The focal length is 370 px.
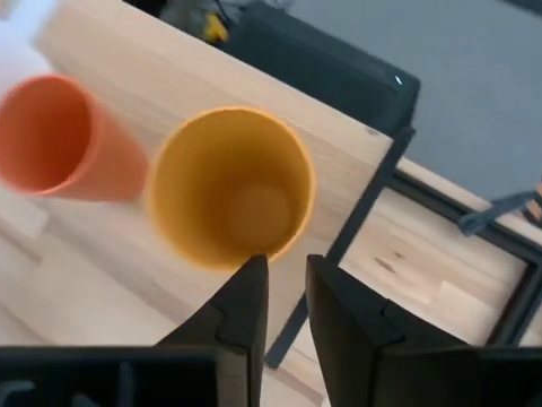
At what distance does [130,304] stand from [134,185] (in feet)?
0.679

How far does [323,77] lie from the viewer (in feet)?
2.846

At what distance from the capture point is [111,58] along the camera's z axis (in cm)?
36.9

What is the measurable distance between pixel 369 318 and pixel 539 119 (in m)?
1.681

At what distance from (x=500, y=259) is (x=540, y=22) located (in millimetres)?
1496

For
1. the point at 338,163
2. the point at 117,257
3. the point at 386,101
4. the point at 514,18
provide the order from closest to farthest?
the point at 338,163 → the point at 117,257 → the point at 386,101 → the point at 514,18

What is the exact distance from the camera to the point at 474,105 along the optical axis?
1414mm

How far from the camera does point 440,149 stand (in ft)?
4.561

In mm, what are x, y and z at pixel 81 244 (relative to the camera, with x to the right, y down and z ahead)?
(-252, 55, 478)

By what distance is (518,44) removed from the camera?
144.7cm

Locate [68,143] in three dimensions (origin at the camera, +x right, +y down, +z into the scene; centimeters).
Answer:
(-16.0, -4.8, 28.3)

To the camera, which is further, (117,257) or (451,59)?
(451,59)

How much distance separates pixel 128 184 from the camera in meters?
0.307

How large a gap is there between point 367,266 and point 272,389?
0.609ft

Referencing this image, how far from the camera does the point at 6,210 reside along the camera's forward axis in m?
0.496

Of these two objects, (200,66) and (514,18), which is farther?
(514,18)

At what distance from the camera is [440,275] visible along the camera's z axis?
1.443 ft
